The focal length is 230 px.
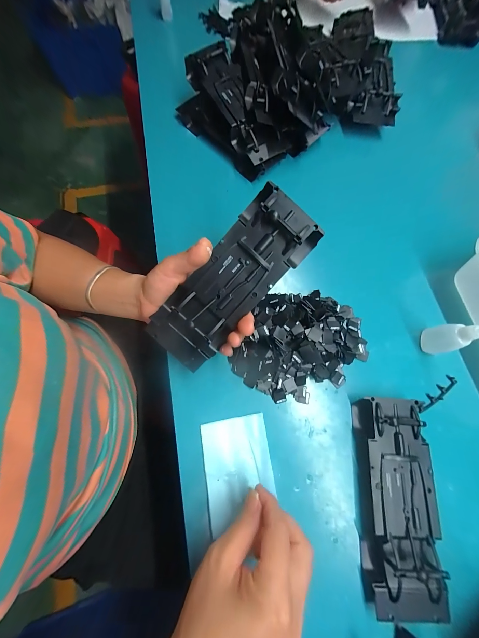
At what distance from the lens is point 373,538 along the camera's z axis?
23.3 centimetres

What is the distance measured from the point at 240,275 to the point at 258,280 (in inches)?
0.73

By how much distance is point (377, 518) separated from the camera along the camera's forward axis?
232mm

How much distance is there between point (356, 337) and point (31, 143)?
1.991m

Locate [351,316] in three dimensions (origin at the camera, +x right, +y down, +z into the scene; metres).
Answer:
(0.149, -0.003, 0.306)

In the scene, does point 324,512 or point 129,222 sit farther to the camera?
point 129,222

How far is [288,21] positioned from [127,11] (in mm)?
1244

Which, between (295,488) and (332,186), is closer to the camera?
(295,488)

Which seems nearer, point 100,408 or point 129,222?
point 100,408

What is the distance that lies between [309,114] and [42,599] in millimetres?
1485

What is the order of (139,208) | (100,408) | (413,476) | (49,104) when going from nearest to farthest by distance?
1. (413,476)
2. (100,408)
3. (139,208)
4. (49,104)

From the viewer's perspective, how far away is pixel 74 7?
1.095 m

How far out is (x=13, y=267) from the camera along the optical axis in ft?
0.792

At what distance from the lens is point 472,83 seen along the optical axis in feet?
1.849

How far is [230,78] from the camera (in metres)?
0.324

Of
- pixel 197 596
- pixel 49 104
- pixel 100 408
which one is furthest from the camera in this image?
pixel 49 104

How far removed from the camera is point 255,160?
0.335 m

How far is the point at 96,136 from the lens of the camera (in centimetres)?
123.8

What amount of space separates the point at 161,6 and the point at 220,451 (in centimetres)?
76.1

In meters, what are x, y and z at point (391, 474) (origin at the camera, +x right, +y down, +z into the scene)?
(0.159, 0.162, 0.241)

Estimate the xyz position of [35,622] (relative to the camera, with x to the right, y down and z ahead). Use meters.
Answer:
(-0.629, 0.935, 0.700)

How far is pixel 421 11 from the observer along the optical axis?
1.561 ft

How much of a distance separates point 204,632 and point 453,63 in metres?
0.994
